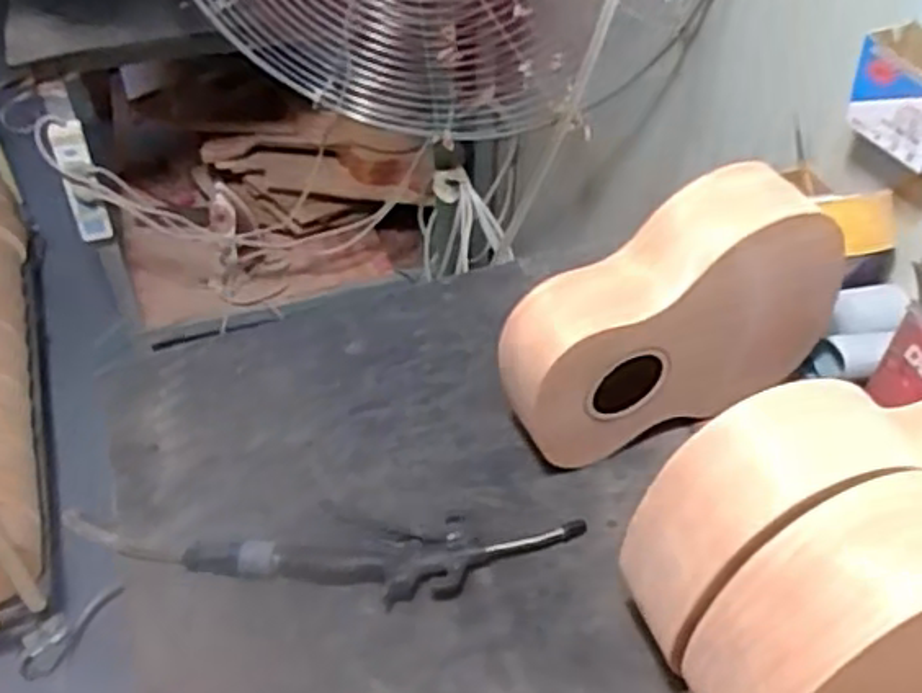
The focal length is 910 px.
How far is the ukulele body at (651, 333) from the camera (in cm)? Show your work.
Edges: (522, 427), (832, 220)
Actual span ≈ 32.4 cm
Span in the image = sqrt((832 - 522)^2 + (427 - 220)^2) = 373 px
Distance from the camera = focal length * actual span / span in the image = 910 * 32.4 / 373 = 79.0 cm
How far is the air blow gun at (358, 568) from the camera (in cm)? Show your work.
Edges: (180, 561), (579, 536)
Actual span ≈ 32.6 cm
Span in the image = sqrt((579 - 180)^2 + (561 - 536)^2) = 400 px
Distance from the camera = focal length * actual span / span in the image = 910 * 32.6 / 400 = 74.2 cm
